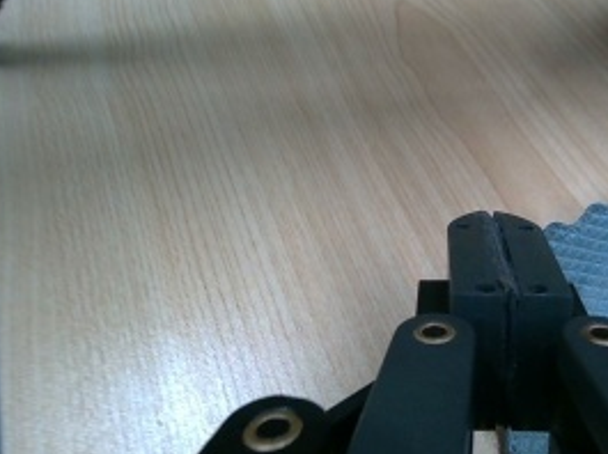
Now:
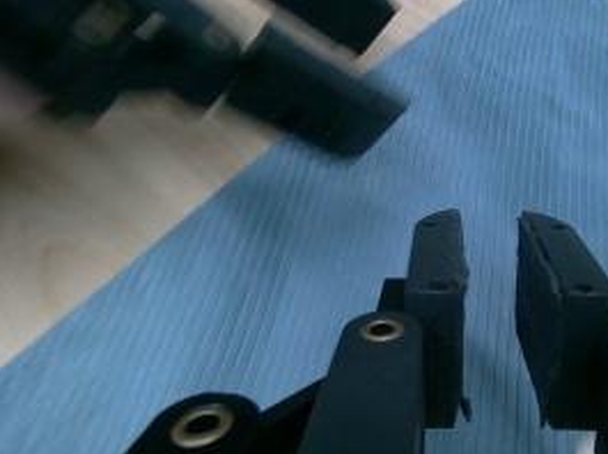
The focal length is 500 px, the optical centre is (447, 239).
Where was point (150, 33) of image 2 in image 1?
moved
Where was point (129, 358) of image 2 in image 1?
out of view
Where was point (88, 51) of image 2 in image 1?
moved
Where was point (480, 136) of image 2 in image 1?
out of view
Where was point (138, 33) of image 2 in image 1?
moved
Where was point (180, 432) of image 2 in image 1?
on the gripper
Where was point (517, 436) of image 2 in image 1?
out of view
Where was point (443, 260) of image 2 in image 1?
on the gripper
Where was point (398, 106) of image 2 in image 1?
moved
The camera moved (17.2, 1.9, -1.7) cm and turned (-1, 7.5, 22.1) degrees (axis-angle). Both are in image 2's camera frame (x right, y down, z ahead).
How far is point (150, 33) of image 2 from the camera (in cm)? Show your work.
Match in image 1: it moved, so can't triangulate
Depth by eye: about 9.1 cm
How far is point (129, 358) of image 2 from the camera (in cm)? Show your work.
Match in image 1: out of view, so can't triangulate
Depth by eye: about 12.8 cm
